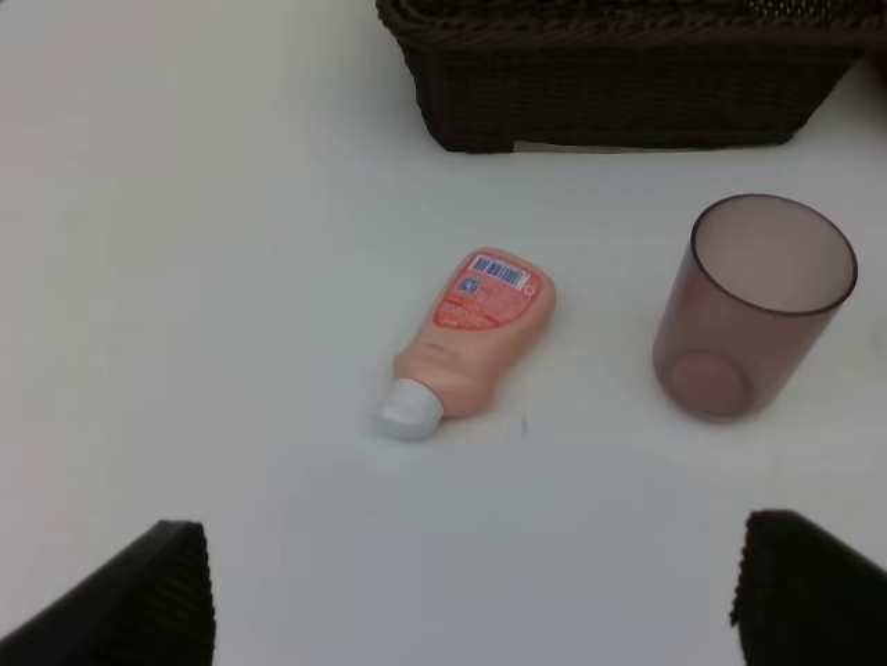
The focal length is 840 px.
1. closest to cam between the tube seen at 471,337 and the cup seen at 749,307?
The cup.
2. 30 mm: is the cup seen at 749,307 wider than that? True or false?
True.
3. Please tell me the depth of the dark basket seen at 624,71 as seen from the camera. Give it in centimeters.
47.2 cm.
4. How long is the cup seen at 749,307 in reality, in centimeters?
11.1 cm.
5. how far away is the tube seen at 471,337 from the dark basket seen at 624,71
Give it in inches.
7.1 in.
